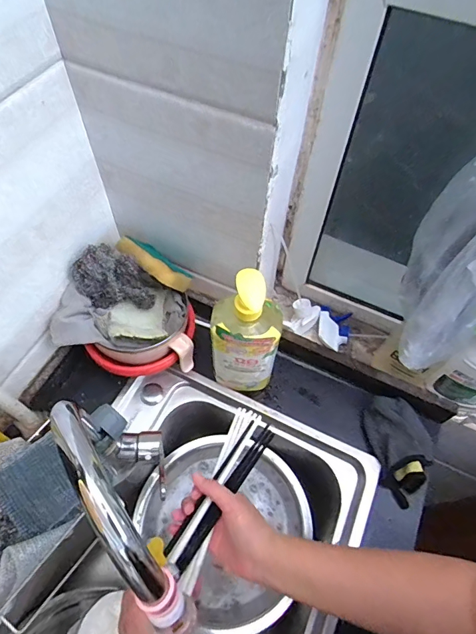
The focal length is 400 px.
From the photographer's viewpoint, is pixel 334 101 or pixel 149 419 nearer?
pixel 334 101

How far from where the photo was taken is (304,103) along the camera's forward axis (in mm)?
445

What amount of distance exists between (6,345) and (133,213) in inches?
10.07

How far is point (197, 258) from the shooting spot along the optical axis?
623 millimetres

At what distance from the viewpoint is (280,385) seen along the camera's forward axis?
678mm

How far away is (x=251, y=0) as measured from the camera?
306mm

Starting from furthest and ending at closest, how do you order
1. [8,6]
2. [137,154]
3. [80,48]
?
[137,154], [80,48], [8,6]

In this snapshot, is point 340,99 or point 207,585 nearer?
point 340,99

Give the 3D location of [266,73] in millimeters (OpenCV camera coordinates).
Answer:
(25, -210, 345)

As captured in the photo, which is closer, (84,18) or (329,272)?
(84,18)

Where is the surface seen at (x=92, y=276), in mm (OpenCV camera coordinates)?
(-210, -59, 577)

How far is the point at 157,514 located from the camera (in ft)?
2.317

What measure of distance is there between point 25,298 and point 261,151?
0.366 meters

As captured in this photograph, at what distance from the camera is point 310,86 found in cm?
43.6

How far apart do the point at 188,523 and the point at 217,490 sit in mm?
52

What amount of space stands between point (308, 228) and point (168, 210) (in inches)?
8.62

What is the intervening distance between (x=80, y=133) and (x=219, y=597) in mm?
724

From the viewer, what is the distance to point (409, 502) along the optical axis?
0.587m

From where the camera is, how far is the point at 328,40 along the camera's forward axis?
1.322ft

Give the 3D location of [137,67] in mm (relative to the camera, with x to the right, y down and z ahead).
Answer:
(-99, -248, 398)

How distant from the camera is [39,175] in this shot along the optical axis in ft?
1.537

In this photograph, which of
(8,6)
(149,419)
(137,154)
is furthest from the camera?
(149,419)

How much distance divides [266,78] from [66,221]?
33.3cm
